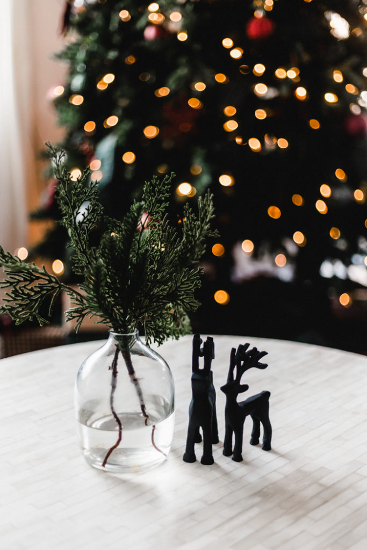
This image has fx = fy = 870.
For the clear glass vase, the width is 4.4 inches.
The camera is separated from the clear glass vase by 38.9 inches.
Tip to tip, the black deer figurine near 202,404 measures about 5.7 inches.
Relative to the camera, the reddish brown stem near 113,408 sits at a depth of 38.8 inches.
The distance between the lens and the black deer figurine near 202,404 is 39.2 inches.
